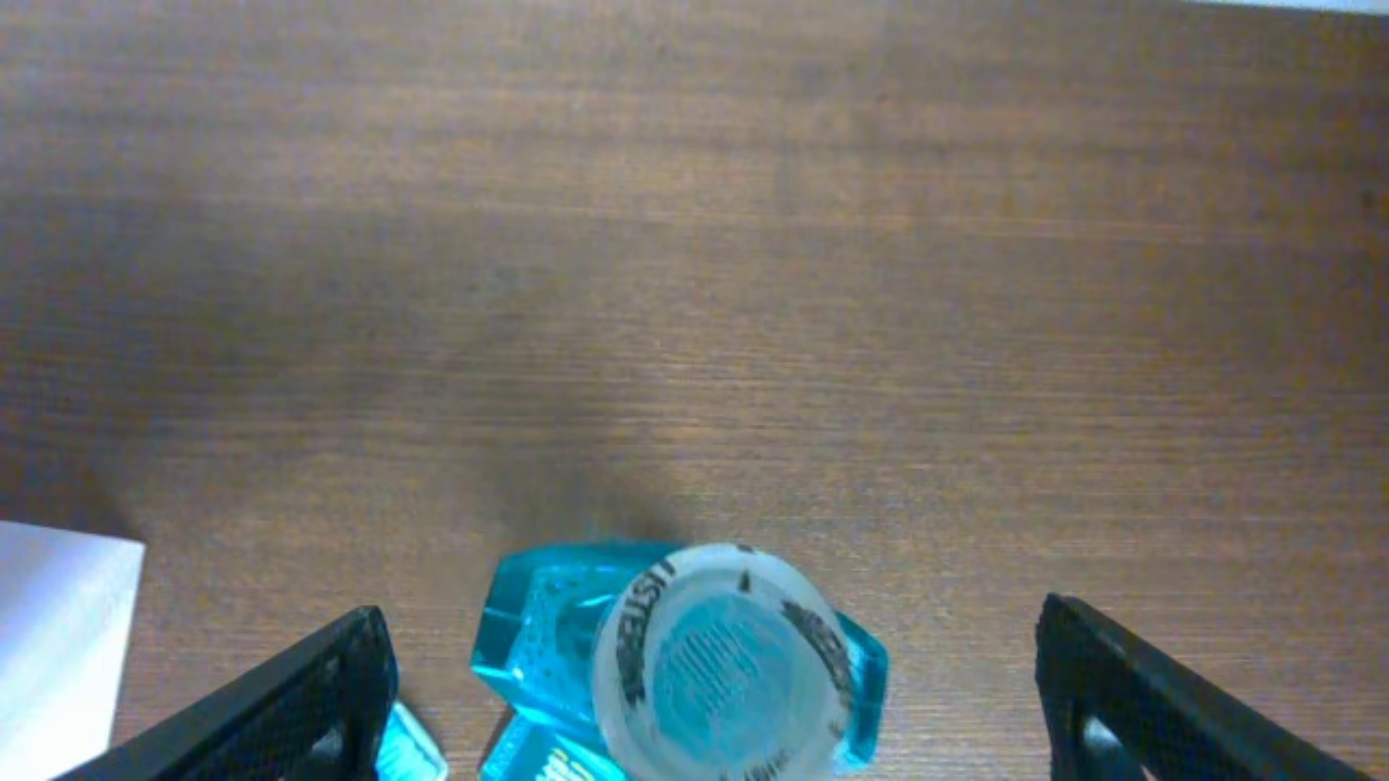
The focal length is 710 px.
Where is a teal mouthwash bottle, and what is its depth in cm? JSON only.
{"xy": [682, 671], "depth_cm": 8.1}
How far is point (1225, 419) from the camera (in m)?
0.300
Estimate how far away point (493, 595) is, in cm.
12.9
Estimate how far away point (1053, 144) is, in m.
0.338
